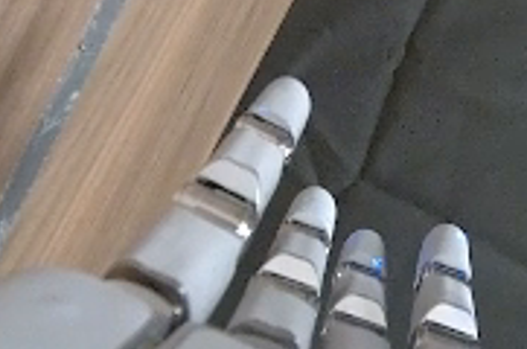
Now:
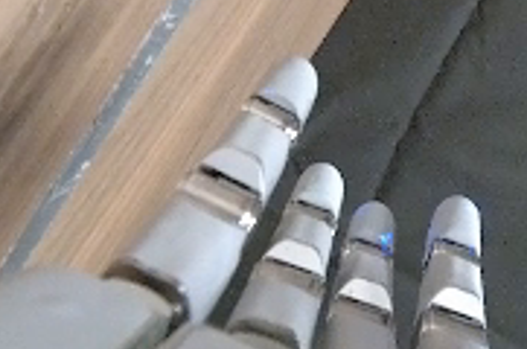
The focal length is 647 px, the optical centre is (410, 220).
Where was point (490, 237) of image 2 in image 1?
[495, 161]
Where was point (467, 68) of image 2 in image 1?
out of view
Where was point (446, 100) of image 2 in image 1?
[442, 21]
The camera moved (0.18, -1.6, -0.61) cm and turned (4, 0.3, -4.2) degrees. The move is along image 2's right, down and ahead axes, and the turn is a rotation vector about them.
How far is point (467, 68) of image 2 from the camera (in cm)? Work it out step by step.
Match in image 1: out of view, so can't triangulate
Estimated depth ≈ 50.8 cm
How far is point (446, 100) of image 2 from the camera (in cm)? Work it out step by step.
Match in image 1: (442, 21)
Lens distortion: small, but non-square pixels can throw off triangulation
Estimated depth ≈ 50.9 cm
